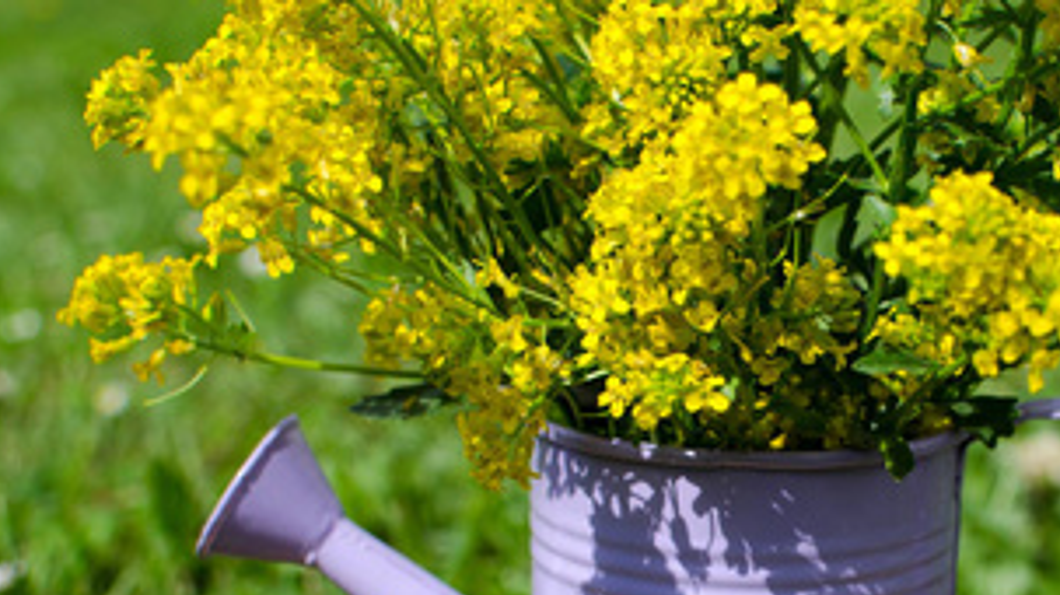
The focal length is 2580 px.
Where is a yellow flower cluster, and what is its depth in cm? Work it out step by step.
Location: (683, 250)
Endpoints: (617, 414), (757, 82)
Size in the image = √((757 − 617)² + (414 − 82)²) = 360 px
Actual size ≈ 8.2 cm
Distance from the camera = focal length × actual size ÷ size in the image = 2580 × 8.2 ÷ 360 = 58.8 cm
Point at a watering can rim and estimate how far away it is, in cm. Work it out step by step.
Location: (743, 456)
Endpoints: (540, 439), (974, 439)
Size in the image = 974 − 540 = 434 px
Actual size ≈ 10.8 cm
Distance from the camera = focal length × actual size ÷ size in the image = 2580 × 10.8 ÷ 434 = 64.2 cm
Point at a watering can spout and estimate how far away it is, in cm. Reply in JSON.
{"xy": [369, 572], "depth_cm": 71.7}
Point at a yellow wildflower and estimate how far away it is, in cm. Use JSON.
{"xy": [995, 281], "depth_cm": 57.5}
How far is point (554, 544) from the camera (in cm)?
68.4
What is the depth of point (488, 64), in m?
0.61
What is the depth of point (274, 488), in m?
0.70
